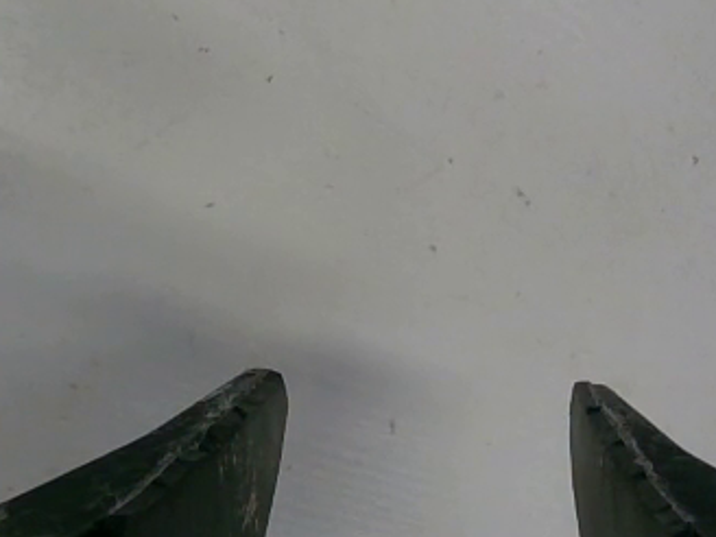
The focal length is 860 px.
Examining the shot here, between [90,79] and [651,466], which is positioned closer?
[651,466]

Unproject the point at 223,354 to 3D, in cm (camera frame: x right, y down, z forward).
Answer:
(-3.2, 2.1, 21.1)

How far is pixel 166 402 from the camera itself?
0.21m

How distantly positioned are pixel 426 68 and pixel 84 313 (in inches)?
4.19

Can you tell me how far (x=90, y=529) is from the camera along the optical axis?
0.270 ft

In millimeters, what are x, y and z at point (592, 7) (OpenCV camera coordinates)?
(71, -79, 256)

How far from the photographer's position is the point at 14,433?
191 millimetres

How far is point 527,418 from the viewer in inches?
10.25

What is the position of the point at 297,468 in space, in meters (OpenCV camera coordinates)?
(-0.015, 0.052, 0.225)

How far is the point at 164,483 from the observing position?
97 millimetres

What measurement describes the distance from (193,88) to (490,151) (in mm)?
86

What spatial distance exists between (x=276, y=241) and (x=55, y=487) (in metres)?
0.12

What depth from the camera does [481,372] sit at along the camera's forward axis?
0.820 feet

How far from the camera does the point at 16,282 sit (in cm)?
18.8

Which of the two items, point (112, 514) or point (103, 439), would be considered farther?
point (103, 439)

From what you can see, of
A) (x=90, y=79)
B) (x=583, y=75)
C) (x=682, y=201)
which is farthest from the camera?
(x=682, y=201)

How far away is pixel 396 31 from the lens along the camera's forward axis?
0.23 meters

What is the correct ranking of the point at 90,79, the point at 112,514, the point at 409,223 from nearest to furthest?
the point at 112,514 → the point at 90,79 → the point at 409,223

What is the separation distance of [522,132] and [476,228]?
3.2 cm

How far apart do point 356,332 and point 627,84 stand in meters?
0.12

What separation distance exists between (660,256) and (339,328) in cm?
12.2

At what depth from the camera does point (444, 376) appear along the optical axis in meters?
0.24

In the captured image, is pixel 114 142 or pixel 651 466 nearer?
pixel 651 466
